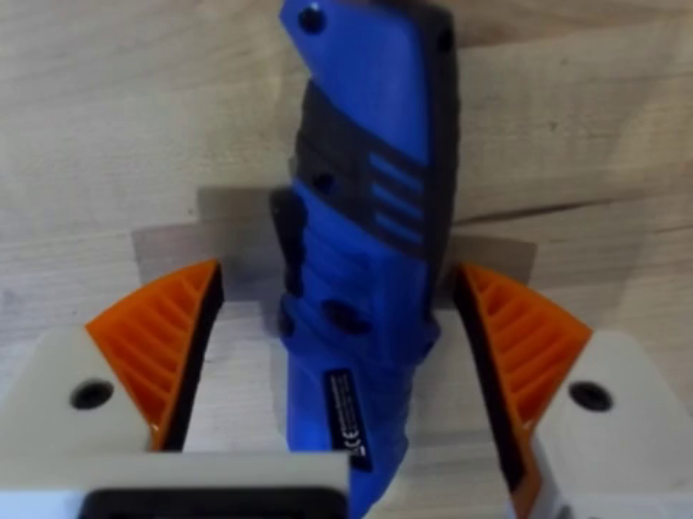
The blue handle located at (364, 245) is at a depth of 17.3 centimeters.
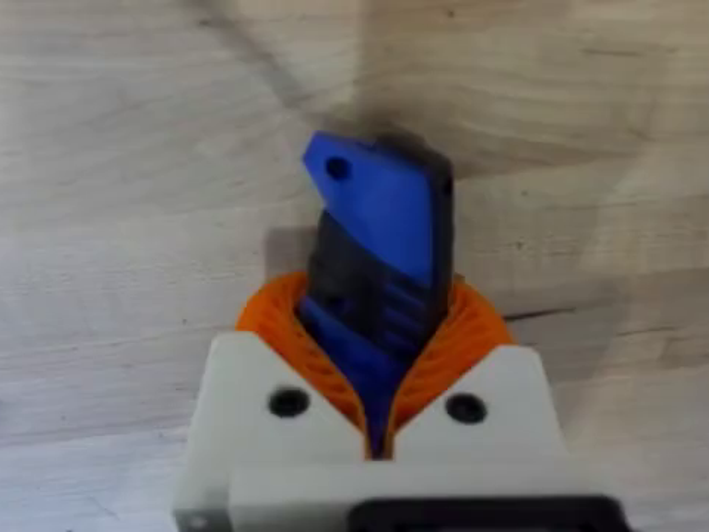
The blue handle located at (375, 244) is at a depth of 16.6 centimeters.
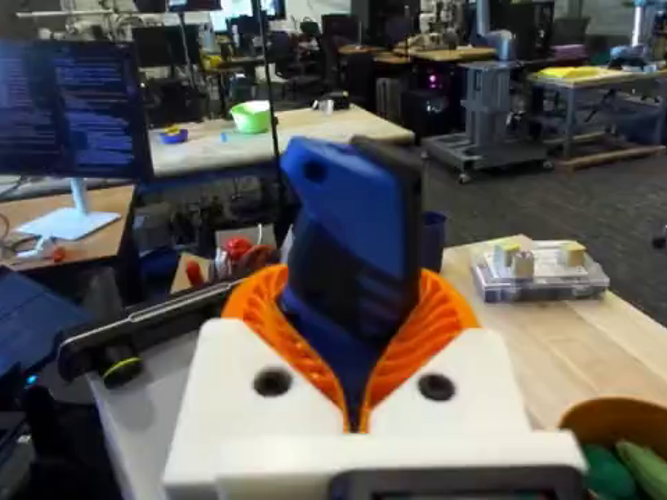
The orange bucket located at (666, 425) is at a depth of 48.6 centimeters.
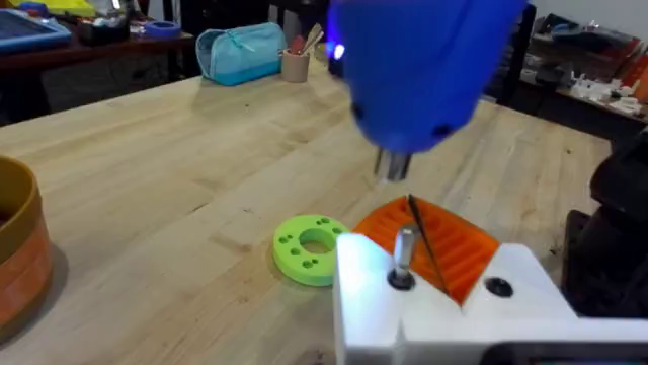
The orange bucket located at (15, 252) is at a depth of 26.2 centimeters.
